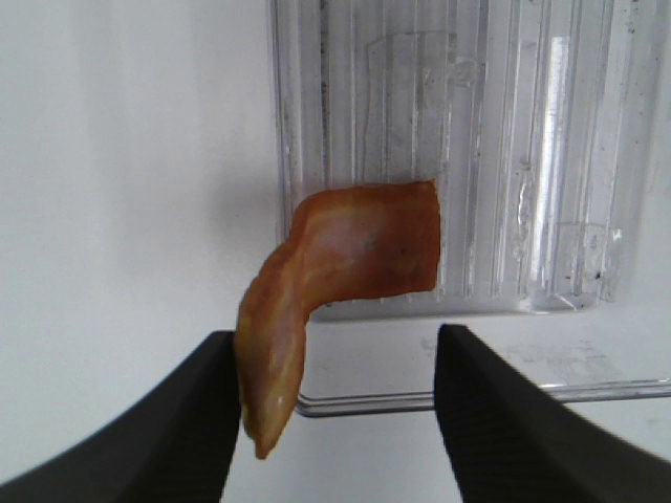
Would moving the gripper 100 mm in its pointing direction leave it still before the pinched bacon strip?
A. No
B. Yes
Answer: A. No
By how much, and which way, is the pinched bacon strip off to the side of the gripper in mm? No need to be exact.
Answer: 12 mm right
